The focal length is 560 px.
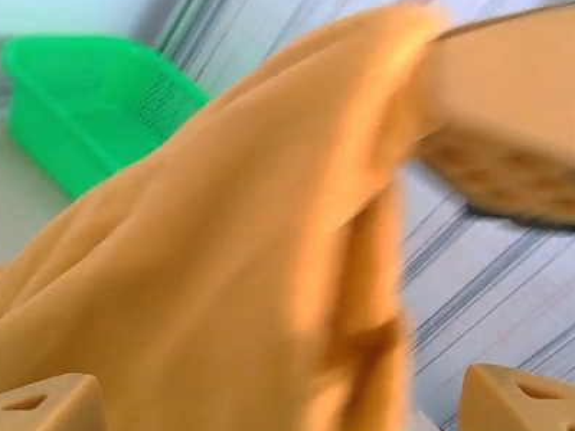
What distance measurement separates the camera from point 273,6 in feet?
2.495

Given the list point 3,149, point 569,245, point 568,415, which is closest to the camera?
point 568,415

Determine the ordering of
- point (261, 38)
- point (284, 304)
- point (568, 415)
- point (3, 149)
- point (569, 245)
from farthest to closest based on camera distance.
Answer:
1. point (261, 38)
2. point (569, 245)
3. point (3, 149)
4. point (284, 304)
5. point (568, 415)

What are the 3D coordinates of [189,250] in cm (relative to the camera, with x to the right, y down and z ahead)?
(-2.1, 0.7, 12.0)

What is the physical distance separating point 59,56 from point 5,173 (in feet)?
0.541

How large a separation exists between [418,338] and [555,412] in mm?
731

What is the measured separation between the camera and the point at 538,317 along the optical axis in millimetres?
707

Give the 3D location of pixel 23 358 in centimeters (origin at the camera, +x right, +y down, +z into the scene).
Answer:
(-6.0, 3.2, 12.6)

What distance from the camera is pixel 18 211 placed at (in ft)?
1.824

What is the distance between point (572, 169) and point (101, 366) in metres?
0.109

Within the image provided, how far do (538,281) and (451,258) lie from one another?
105mm

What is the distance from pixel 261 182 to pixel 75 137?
1.568ft

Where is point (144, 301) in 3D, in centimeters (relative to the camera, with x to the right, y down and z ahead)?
(-3.1, 1.9, 12.3)

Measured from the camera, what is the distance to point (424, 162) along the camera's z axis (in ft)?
0.459

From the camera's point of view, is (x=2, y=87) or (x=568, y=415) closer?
(x=568, y=415)

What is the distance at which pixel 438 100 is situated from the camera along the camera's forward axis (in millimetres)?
115

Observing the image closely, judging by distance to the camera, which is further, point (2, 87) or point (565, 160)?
point (2, 87)

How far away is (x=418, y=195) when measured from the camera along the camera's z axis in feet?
2.413

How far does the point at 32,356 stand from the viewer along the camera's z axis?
126mm

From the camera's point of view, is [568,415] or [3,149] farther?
[3,149]

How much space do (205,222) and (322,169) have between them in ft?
0.091

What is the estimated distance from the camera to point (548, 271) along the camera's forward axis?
689 millimetres

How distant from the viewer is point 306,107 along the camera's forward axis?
11.3 centimetres
